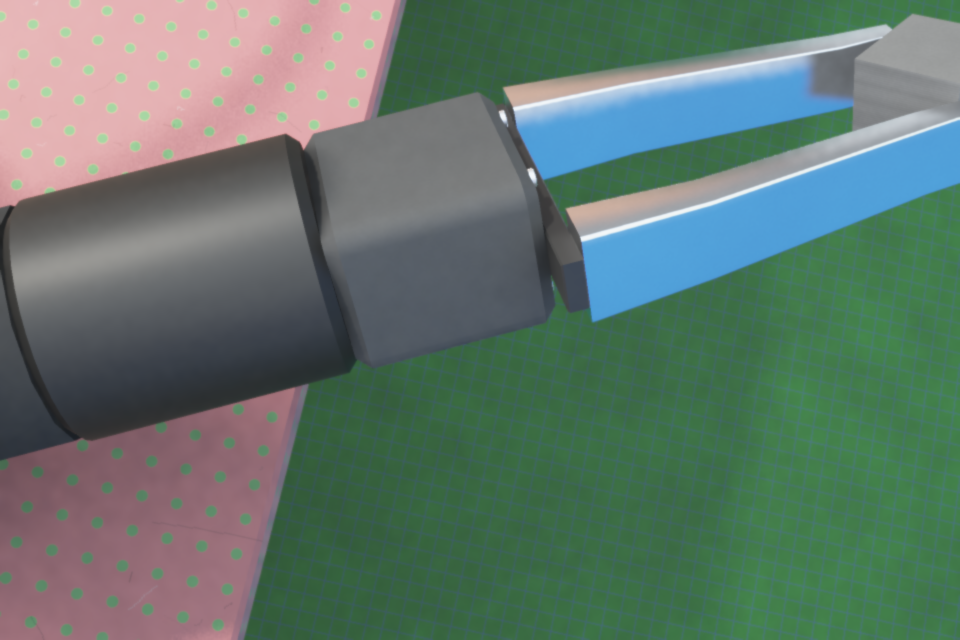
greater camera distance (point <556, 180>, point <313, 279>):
point <556, 180>
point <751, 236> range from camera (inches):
12
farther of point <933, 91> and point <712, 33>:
point <712, 33>
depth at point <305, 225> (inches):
12
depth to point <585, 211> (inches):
12
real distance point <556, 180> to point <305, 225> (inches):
32
